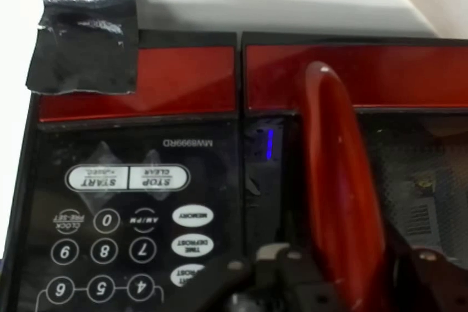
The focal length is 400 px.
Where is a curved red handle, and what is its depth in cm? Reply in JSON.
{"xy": [343, 203], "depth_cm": 14.8}
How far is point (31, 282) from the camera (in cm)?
16.7
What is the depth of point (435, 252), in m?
0.129
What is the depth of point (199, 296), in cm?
10.4
